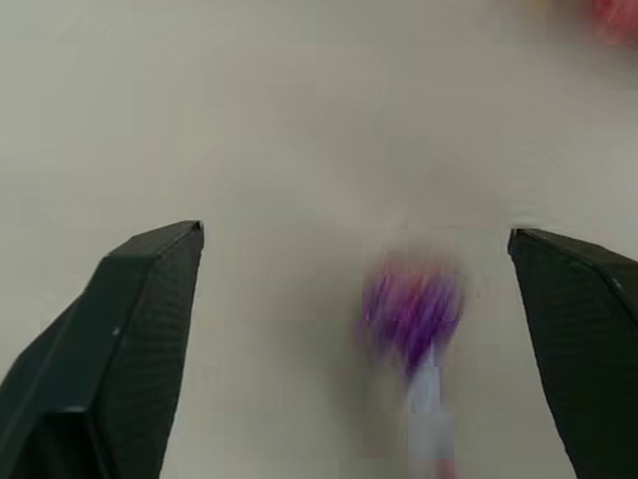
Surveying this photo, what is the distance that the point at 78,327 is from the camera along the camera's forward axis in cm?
6.5

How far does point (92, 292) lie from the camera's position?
0.069 m

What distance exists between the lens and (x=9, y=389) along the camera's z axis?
0.200 ft

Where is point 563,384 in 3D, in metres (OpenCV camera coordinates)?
(0.036, 0.021, 0.084)

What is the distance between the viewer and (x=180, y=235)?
0.090 meters

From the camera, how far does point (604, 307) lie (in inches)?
2.85

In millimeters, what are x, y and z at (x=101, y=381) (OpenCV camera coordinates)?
(-23, 15, 60)

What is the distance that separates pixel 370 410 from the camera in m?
0.138

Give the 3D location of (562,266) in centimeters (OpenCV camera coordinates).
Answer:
(3.6, 0.4, 8.5)

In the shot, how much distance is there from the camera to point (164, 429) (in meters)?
0.081

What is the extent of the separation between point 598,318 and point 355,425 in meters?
0.075

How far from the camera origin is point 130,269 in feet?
0.238

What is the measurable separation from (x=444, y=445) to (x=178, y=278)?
3.16 inches

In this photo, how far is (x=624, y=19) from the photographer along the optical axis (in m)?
0.241
